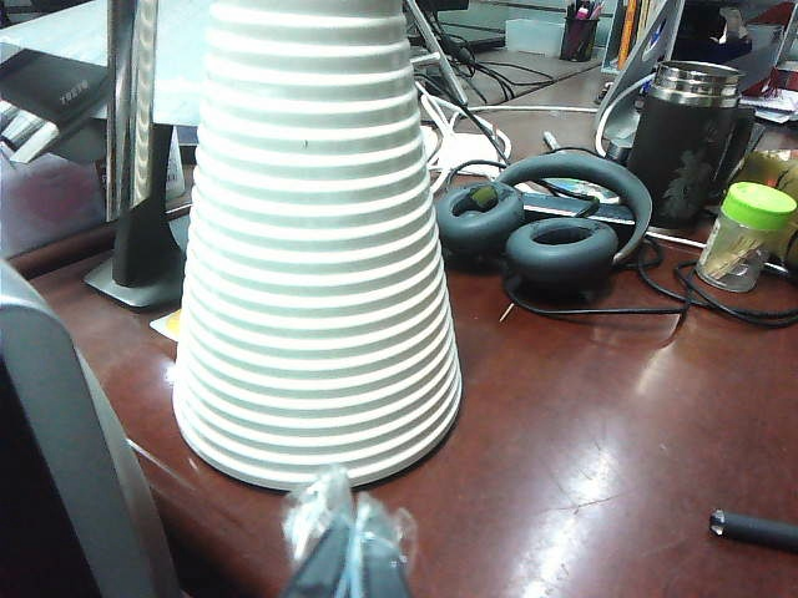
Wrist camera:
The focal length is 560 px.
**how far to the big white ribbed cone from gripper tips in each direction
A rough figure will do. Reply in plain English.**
Looks like 32 mm left, 9 mm up and 137 mm forward.

